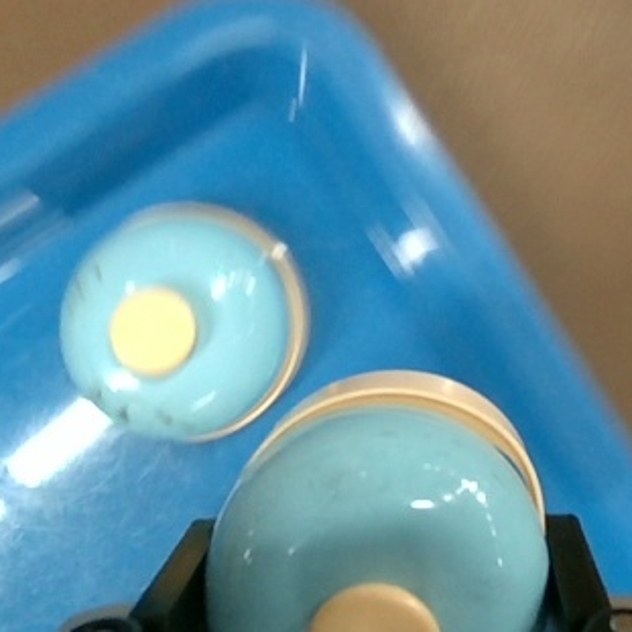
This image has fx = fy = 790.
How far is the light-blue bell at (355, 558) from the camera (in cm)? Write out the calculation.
True size ~ 5.5 cm
Edges: (208, 558), (547, 558)
Size in the image = 547 - 208 = 339 px
Depth = focal length * true size / size in the image = 790 * 5.5 / 339 = 12.8 cm
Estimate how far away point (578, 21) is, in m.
0.23
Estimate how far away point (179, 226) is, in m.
0.20
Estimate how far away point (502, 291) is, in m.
0.20
